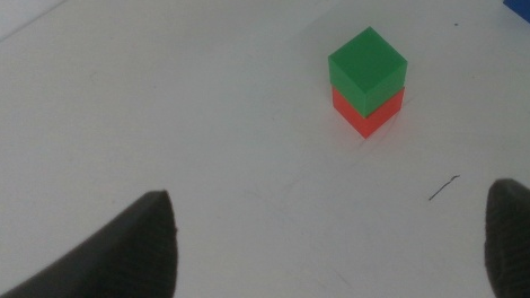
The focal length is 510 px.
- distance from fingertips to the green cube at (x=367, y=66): 31.5 cm
